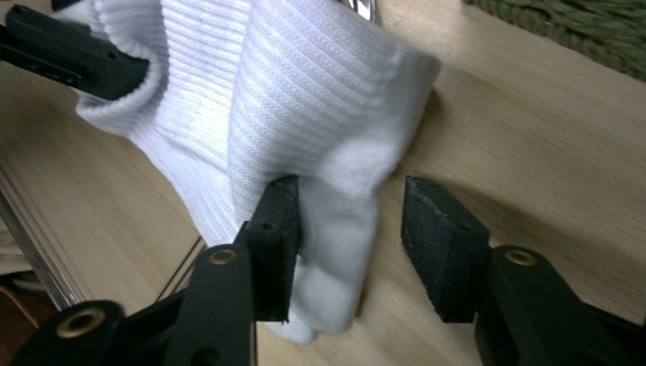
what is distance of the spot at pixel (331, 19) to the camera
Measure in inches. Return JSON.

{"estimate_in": 2.9}

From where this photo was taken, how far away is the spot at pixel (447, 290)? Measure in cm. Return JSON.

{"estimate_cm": 7.2}

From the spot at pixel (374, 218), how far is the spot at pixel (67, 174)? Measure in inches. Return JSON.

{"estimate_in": 6.9}

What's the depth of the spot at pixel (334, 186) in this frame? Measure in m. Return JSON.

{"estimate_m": 0.093}

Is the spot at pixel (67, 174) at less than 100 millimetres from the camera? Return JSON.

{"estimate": false}

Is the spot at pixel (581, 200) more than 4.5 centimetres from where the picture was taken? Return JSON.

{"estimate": true}

